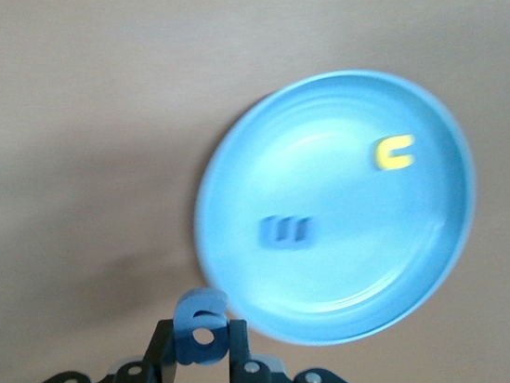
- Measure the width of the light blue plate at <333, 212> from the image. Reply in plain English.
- About 197mm.
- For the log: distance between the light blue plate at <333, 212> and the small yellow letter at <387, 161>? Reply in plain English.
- Around 52mm, point to point.
